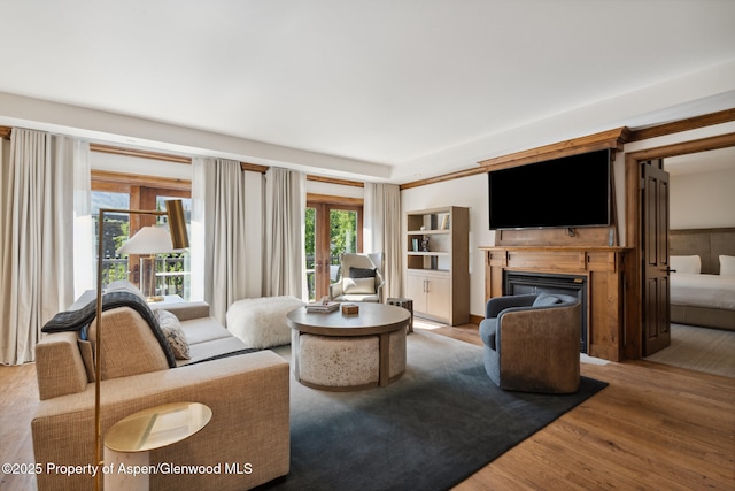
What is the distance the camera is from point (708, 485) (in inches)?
67.9

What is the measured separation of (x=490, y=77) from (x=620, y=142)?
179cm

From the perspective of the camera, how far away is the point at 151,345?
5.42 feet

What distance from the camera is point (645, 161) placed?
3645 millimetres

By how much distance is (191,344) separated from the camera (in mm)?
2641

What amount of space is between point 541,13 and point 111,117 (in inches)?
160

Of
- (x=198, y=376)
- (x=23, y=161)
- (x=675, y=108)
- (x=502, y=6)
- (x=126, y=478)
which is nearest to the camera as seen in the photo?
(x=126, y=478)

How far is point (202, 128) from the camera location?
13.5 feet

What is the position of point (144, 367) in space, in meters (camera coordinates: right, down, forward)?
(-1.05, 0.57, 1.62)

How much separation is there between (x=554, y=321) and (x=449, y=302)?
2471mm

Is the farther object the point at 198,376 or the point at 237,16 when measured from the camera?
the point at 237,16

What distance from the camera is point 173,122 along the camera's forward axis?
12.8 feet

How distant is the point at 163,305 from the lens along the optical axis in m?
3.46

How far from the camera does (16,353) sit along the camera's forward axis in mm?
3486

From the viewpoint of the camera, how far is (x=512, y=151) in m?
4.30

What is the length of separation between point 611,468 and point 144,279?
4.94m

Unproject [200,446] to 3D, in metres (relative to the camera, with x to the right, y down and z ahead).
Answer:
(-0.73, 0.88, 1.49)

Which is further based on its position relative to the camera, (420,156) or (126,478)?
(420,156)

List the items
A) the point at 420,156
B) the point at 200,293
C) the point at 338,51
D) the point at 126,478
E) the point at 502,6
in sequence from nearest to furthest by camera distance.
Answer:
1. the point at 126,478
2. the point at 502,6
3. the point at 338,51
4. the point at 200,293
5. the point at 420,156

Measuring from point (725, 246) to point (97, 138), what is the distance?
9438 millimetres

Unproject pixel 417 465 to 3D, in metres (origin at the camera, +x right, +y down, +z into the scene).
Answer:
(0.27, 1.20, 1.87)

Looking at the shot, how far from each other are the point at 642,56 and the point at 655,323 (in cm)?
284
